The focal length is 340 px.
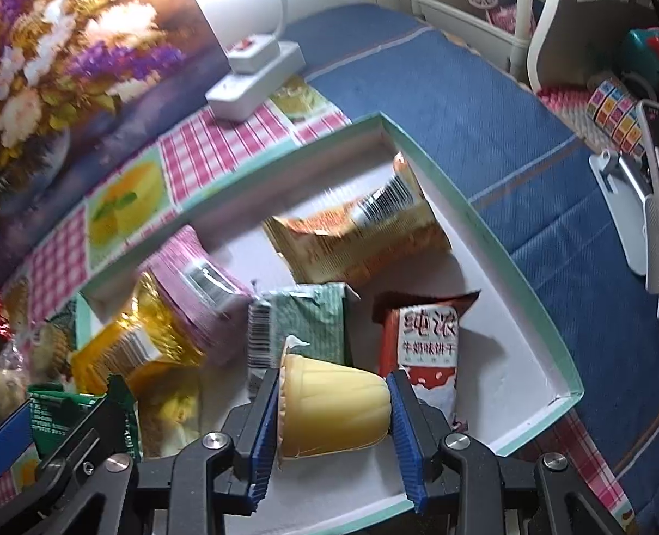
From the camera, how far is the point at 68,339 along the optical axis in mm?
252

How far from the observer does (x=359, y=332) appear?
197mm

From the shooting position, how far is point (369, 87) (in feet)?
0.96

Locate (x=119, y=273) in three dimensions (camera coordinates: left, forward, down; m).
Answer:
(0.175, 0.239, 0.002)

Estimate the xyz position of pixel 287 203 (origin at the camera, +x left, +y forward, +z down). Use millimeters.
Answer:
(31, 248, -48)

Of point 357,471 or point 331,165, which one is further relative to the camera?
point 331,165

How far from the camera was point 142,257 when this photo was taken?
0.783 feet

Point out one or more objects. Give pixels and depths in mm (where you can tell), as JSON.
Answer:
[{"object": "red-and-white biscuit packet", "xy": [427, 348], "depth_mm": 161}, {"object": "stand", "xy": [622, 219]}, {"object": "yellow pudding cup", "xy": [331, 410], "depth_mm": 97}]

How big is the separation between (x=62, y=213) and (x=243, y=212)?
0.30 meters

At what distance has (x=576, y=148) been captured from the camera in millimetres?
222

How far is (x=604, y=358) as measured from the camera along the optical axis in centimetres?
15.5

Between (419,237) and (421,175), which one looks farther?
(421,175)

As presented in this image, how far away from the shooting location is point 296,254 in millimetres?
195

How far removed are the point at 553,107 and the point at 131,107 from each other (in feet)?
1.48

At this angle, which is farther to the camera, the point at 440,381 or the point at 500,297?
the point at 500,297

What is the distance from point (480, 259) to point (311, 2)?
1.517 ft

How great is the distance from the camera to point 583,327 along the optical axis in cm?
16.7

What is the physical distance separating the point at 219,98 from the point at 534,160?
29.4 cm
